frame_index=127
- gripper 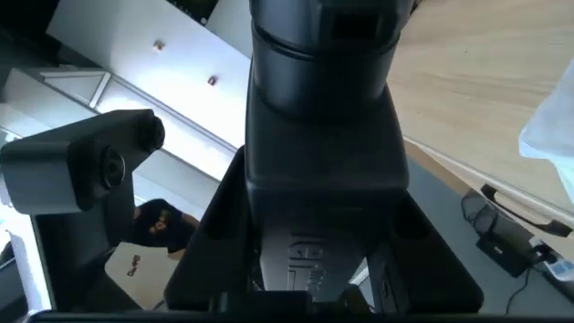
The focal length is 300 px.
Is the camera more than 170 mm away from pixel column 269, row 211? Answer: no
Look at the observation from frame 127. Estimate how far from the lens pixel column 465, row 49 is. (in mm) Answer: 555 mm
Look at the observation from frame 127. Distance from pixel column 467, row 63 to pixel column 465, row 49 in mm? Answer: 49 mm
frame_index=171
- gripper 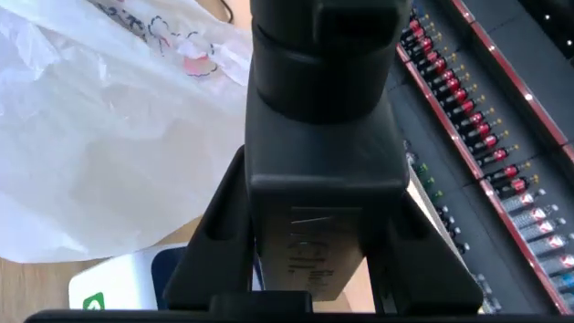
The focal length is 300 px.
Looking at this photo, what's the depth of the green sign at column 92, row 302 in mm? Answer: 155 mm
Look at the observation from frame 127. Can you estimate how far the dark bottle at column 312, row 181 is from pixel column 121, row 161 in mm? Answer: 108 mm
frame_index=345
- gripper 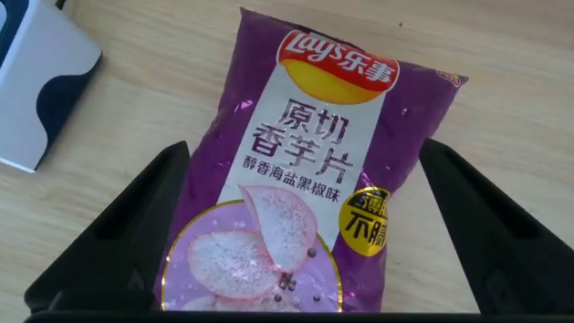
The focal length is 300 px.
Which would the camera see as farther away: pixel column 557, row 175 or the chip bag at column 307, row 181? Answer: pixel column 557, row 175
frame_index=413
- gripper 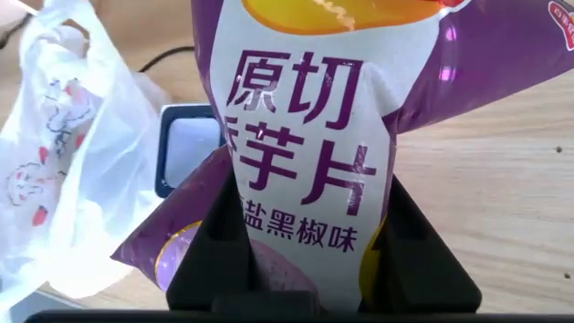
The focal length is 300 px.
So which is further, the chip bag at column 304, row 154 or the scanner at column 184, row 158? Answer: the scanner
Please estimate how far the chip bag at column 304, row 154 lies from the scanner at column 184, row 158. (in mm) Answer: 225 mm
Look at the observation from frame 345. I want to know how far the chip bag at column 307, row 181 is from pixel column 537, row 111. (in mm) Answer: 222 mm
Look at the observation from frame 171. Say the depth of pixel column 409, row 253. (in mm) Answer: 76 mm
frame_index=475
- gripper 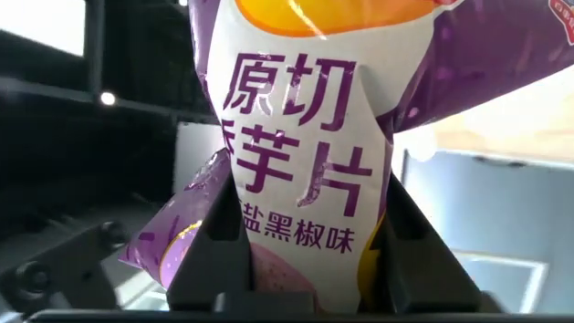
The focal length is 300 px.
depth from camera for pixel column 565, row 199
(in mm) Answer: 1383 mm
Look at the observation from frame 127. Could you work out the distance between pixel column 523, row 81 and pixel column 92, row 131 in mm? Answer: 495 mm
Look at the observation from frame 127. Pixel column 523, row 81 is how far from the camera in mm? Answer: 400 mm
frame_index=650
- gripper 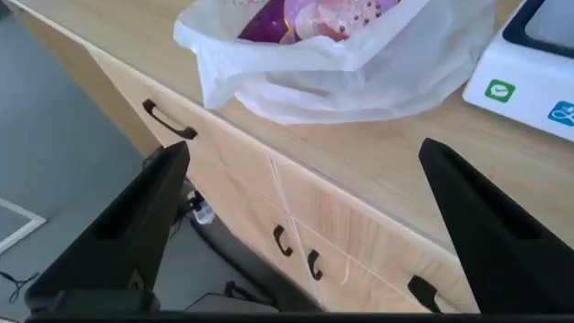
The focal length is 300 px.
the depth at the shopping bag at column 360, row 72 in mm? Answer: 222 mm
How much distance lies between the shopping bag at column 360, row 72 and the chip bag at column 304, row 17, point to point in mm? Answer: 57 mm
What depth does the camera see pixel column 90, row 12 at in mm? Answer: 540 mm
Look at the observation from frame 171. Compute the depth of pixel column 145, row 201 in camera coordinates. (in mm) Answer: 162 mm
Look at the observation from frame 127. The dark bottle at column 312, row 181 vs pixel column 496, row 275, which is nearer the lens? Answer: the dark bottle at column 312, row 181
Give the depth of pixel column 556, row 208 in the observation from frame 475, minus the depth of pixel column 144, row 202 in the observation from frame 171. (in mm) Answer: 1267 mm
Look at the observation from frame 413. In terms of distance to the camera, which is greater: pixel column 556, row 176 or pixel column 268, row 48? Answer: pixel column 556, row 176
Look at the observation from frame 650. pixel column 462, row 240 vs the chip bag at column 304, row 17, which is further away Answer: the chip bag at column 304, row 17
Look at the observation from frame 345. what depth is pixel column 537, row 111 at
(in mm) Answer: 247 mm
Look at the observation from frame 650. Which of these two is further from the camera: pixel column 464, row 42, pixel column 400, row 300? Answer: pixel column 400, row 300
